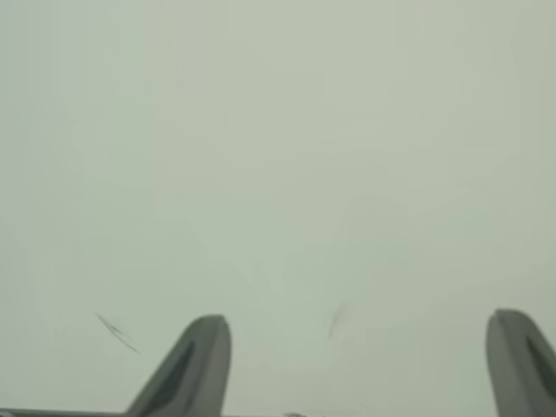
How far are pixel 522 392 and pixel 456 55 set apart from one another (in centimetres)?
45.0

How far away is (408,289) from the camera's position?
598mm

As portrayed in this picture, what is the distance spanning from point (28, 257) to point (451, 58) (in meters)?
0.467

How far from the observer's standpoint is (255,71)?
545mm

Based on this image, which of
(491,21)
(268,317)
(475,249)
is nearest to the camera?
(491,21)

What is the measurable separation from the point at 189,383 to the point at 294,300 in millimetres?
552

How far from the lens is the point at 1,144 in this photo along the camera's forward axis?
64.1 centimetres

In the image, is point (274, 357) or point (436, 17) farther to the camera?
point (274, 357)

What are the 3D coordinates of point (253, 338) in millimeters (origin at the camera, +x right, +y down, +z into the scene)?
(-23, 137, 672)

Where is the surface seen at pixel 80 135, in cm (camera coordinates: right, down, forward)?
(-17.5, -6.3, 61.4)

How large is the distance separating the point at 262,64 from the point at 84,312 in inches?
13.68

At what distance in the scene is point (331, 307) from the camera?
630mm

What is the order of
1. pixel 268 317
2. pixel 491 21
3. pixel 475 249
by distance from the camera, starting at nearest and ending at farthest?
pixel 491 21 < pixel 475 249 < pixel 268 317

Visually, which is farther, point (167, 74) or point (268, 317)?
point (268, 317)

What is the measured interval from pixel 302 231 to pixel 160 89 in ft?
0.562

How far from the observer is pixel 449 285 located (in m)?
0.584

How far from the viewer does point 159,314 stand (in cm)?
68.8

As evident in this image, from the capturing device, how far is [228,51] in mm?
543

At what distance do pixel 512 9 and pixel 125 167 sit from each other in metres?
0.352

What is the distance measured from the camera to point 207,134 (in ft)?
1.907

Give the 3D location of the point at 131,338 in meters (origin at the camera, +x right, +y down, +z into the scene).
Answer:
(-0.159, 0.145, 0.715)

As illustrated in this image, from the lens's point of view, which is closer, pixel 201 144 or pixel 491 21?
pixel 491 21

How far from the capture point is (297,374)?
681 mm
